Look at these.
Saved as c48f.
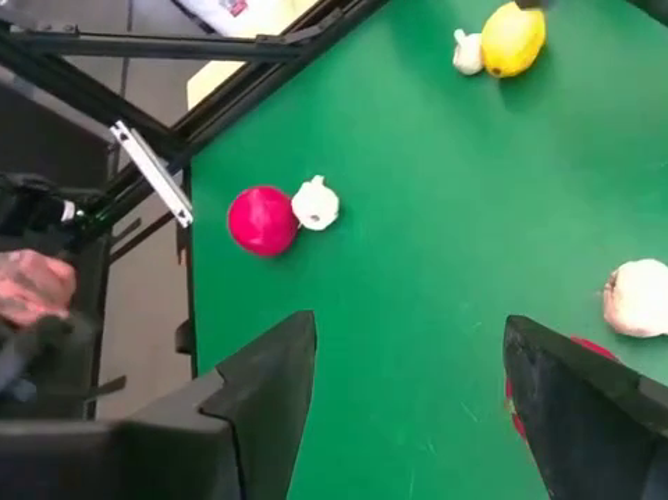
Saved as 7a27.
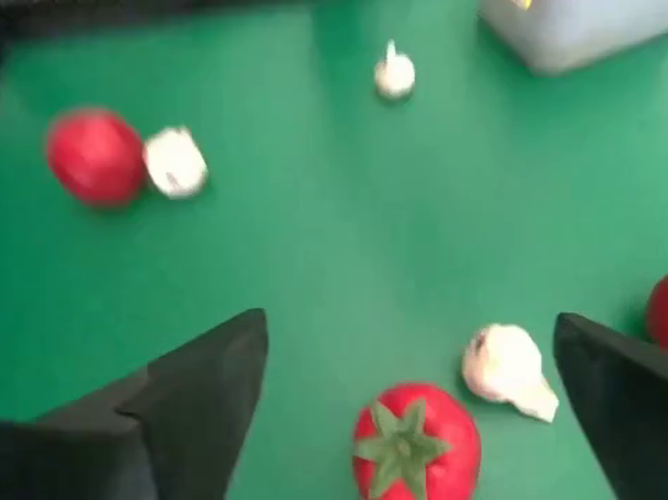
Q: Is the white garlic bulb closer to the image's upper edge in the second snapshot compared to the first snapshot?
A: yes
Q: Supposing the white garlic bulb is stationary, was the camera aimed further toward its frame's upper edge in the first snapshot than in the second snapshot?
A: yes
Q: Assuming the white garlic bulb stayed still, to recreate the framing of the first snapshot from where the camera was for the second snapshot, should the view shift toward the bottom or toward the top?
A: toward the top
